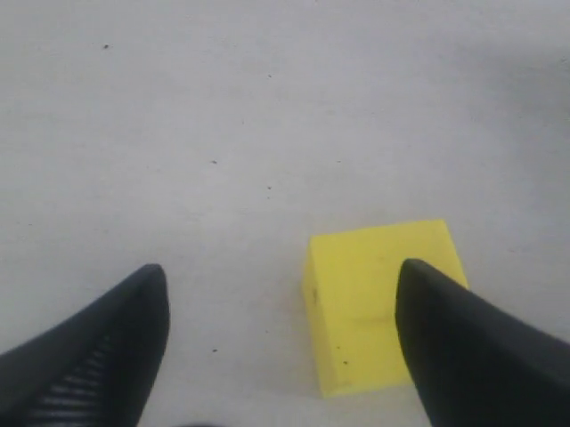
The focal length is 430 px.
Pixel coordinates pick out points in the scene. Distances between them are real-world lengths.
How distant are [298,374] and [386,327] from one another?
2.69 inches

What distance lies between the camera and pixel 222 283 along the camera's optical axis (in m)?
0.241

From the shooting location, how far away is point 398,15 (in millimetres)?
358

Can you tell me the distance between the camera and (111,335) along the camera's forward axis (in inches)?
3.34

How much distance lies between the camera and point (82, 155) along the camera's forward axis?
282mm

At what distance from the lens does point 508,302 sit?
0.240m

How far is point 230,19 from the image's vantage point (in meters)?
0.352

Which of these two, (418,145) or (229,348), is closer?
(229,348)

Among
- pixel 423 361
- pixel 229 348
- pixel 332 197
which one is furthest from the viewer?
pixel 332 197

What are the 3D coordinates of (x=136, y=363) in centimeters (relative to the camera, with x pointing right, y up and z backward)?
(-3.1, -3.7, -9.5)

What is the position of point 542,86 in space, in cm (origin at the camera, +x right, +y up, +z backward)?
(19.6, 8.0, -32.1)

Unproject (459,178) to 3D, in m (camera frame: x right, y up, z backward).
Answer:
(0.117, 0.010, -0.280)

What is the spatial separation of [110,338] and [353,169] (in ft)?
0.714

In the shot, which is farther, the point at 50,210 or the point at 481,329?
the point at 50,210

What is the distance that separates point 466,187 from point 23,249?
271 mm

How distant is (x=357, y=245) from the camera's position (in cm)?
19.0

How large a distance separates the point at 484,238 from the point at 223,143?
175mm

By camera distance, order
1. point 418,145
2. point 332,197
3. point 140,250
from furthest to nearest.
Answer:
point 418,145, point 332,197, point 140,250

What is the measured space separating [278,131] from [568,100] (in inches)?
8.41

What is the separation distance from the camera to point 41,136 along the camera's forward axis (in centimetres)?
28.9

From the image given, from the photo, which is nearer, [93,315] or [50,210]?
[93,315]

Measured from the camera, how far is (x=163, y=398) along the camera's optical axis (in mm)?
212

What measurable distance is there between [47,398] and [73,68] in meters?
0.307
